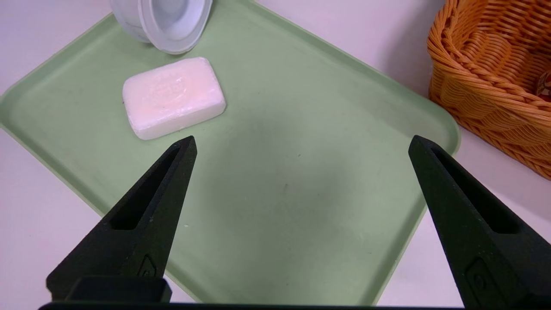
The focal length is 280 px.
### which way would the soap bar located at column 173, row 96 have to go, left or right, to be in the middle of the frame horizontally?
right

### In the picture, would the soap bar be moved right or left to get to the tan basket located at column 488, row 42?
right

### what move in the camera's directions, left/right, up/down and forward/back, gets the tan basket located at column 488, row 42 to where the green tray located at column 303, row 211 is? Measure in centimetres.
left 21.3, down 17.5, back 6.5

### Is the soap bar too wide for the fingers, given they open to 10 cm?
No

### Moving the soap bar toward the tan basket located at column 488, row 42: up or down, as seen in the picture?
up

